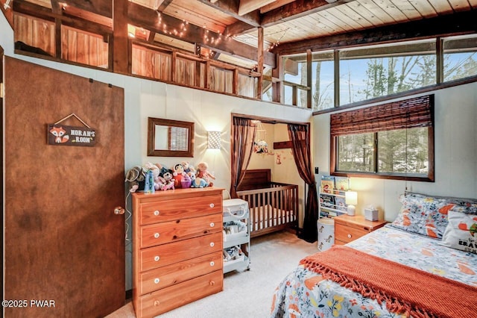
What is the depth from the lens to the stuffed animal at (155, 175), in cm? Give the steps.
Edges: (154, 163), (155, 190)
Physical span across the line of sight ≈ 28.4 cm
Apparent span = √((155 - 154)² + (190 - 163)²) = 27 px
Focal length ≈ 220 px
Depth = focal length · physical span / apparent span = 220 · 28.4 / 27 = 231.4 cm
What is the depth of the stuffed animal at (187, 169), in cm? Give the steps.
Edges: (180, 163), (195, 176)
Physical span across the line of sight ≈ 23.3 cm
Apparent span = √((195 - 180)² + (176 - 163)²) = 20 px
Depth = focal length · physical span / apparent span = 220 · 23.3 / 20 = 256.3 cm
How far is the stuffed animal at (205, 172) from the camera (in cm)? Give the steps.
Edges: (198, 164), (212, 186)
Physical span across the line of sight ≈ 33.5 cm
Apparent span = √((212 - 198)² + (186 - 164)²) = 26 px
Depth = focal length · physical span / apparent span = 220 · 33.5 / 26 = 283.5 cm
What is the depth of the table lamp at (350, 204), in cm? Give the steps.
Edges: (351, 190), (351, 215)
Physical span across the line of sight ≈ 40.7 cm
Apparent span = 215 - 190 = 25 px
Depth = focal length · physical span / apparent span = 220 · 40.7 / 25 = 358.2 cm
